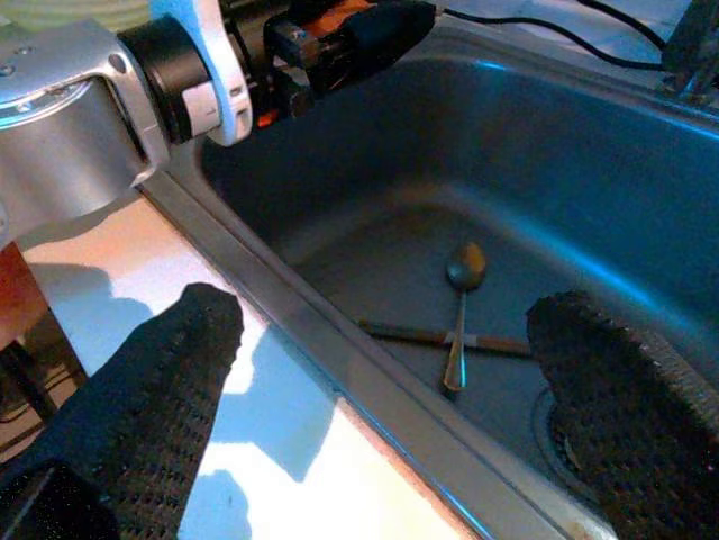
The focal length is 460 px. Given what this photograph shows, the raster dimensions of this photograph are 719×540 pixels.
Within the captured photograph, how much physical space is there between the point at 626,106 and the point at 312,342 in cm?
37.1

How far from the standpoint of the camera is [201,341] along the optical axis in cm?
8.1

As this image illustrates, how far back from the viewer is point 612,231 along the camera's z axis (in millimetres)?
440

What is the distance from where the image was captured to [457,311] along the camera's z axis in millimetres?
444

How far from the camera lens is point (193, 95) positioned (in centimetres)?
18.2

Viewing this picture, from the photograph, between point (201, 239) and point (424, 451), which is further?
point (201, 239)

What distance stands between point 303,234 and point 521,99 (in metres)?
0.261

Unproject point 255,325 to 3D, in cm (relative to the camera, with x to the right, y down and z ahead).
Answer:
(-4.5, 2.6, 19.5)

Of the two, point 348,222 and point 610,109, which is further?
point 348,222

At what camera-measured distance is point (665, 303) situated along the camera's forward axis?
422 millimetres

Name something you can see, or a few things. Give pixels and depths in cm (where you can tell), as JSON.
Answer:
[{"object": "thin stick", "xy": [393, 332], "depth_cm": 42.3}, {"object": "sink", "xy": [630, 190]}, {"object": "spoon", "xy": [455, 366], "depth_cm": 40.1}]

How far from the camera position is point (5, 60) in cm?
15.5

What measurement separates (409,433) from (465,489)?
0.99 inches

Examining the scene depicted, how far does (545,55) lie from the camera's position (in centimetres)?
46.7

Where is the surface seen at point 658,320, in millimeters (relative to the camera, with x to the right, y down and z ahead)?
(283, 52, 422)

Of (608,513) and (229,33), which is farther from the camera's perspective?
(229,33)

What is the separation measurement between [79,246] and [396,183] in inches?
14.34

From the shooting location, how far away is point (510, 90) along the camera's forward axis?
0.456 m
